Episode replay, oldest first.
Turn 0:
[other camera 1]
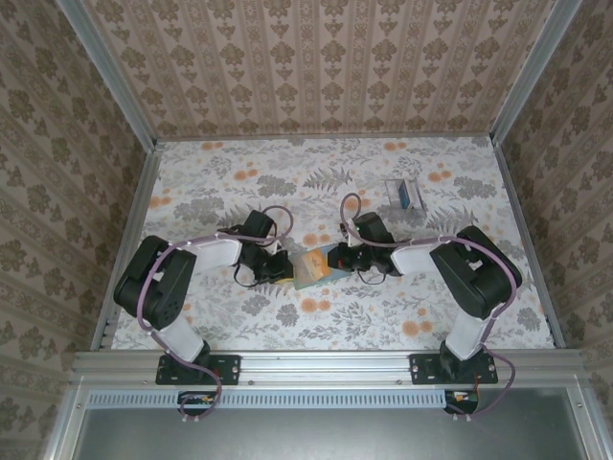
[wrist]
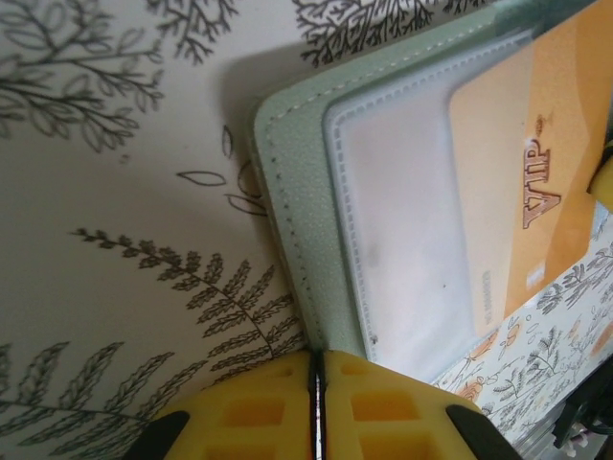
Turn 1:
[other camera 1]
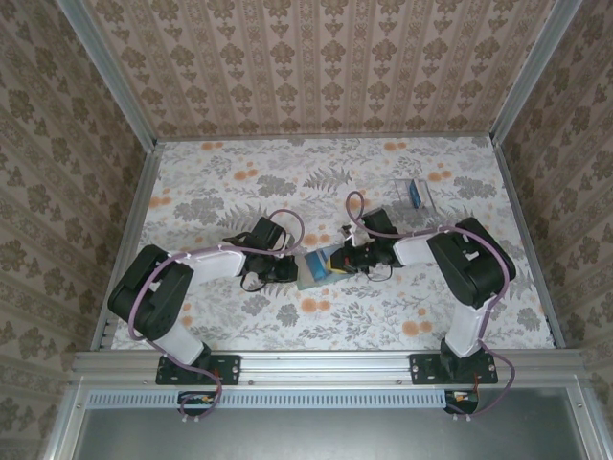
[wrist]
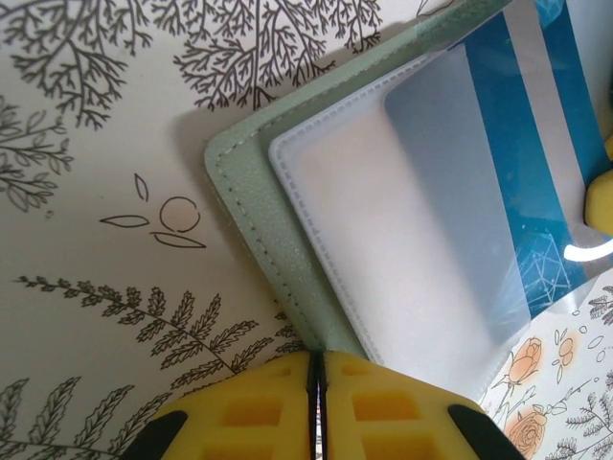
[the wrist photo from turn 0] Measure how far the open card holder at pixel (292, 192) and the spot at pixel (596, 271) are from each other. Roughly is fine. As the crow flies, the open card holder at pixel (292, 192) to the spot at pixel (596, 271) is 23 cm.
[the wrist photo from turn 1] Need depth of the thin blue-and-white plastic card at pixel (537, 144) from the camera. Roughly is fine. The depth of the thin blue-and-white plastic card at pixel (537, 144) is 11 cm.
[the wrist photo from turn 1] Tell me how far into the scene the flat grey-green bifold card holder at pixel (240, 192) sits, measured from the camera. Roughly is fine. By my estimate, the flat grey-green bifold card holder at pixel (240, 192) is 8 cm from the camera.
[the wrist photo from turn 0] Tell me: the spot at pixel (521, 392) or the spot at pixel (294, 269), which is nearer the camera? For the spot at pixel (521, 392) versus the spot at pixel (294, 269), closer to the camera is the spot at pixel (294, 269).
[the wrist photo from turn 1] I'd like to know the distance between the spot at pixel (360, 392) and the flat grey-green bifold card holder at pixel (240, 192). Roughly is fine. The vector from the spot at pixel (360, 392) to the flat grey-green bifold card holder at pixel (240, 192) has a length of 5 cm.
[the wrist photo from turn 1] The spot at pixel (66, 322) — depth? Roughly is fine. The camera depth at the spot at pixel (66, 322) is 7 cm.
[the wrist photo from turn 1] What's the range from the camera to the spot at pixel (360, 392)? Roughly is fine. The spot at pixel (360, 392) sits 7 cm from the camera.
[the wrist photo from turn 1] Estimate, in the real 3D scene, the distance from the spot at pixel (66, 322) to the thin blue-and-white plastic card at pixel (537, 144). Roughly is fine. Between the spot at pixel (66, 322) and the thin blue-and-white plastic card at pixel (537, 144), the distance is 12 cm.
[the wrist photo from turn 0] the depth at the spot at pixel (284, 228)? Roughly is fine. Along the camera's viewing axis, the spot at pixel (284, 228) is 7 cm out.
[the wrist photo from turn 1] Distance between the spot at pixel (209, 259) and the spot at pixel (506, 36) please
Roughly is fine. Going straight from the spot at pixel (209, 259) to the spot at pixel (506, 36) covers 9 cm.
